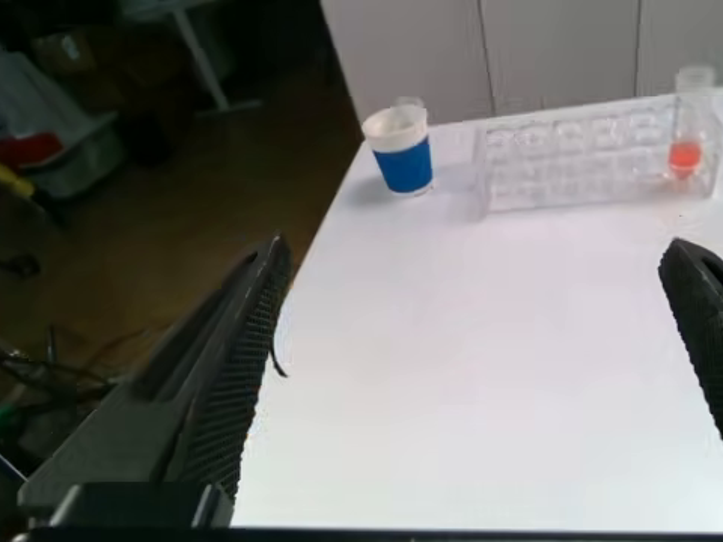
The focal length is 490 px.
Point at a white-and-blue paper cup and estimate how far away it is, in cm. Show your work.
Pixel: (396, 127)
Edges: (389, 109), (425, 190)
Apparent size = √((425 − 389)² + (190 − 109)²) = 89 px
Real size ≈ 10.7 cm
Depth = focal length × real size ÷ apparent size = 490 × 10.7 ÷ 89 = 58.9 cm
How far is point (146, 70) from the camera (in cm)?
301.6
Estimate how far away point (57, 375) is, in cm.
132.2
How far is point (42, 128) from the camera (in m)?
2.784
